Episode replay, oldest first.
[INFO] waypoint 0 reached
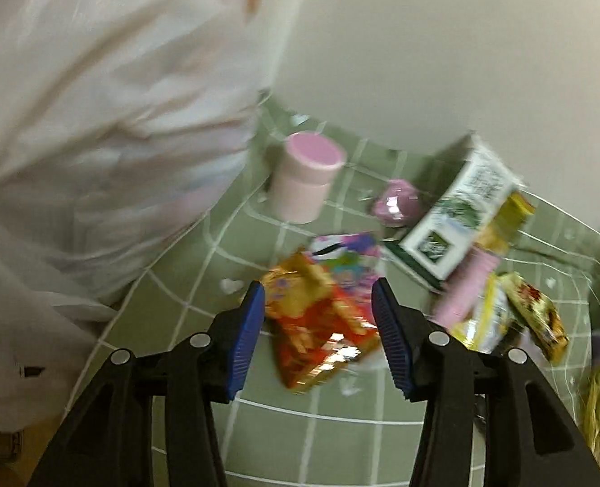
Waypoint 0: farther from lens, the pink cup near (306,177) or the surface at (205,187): The pink cup near (306,177).
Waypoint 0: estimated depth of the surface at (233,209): 8.5in.
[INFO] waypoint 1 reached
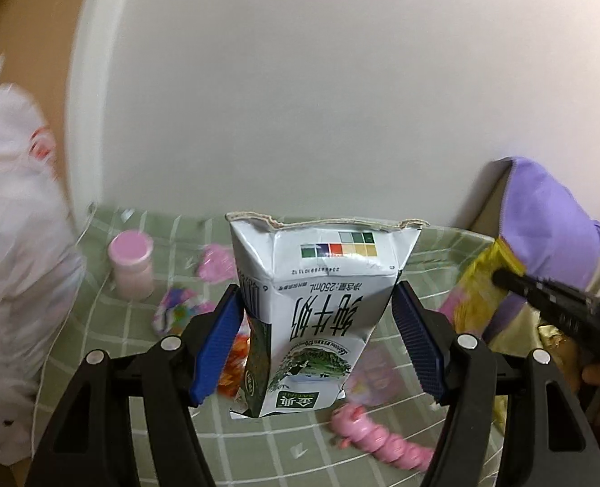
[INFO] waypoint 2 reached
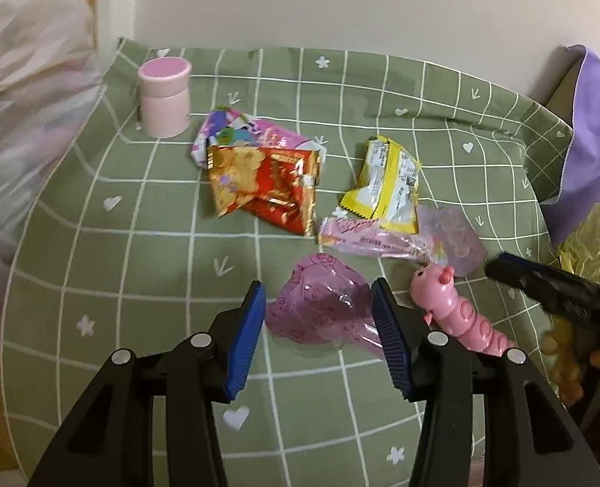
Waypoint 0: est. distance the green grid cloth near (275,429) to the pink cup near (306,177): 7.2in.
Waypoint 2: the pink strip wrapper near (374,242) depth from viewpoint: 8.8in.
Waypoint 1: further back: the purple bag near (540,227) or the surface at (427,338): The purple bag near (540,227).
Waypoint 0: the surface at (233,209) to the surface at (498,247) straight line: 10.6in.
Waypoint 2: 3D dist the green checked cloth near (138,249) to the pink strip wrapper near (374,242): 7.3in.
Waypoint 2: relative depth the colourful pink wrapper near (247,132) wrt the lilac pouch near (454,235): -1.7in.
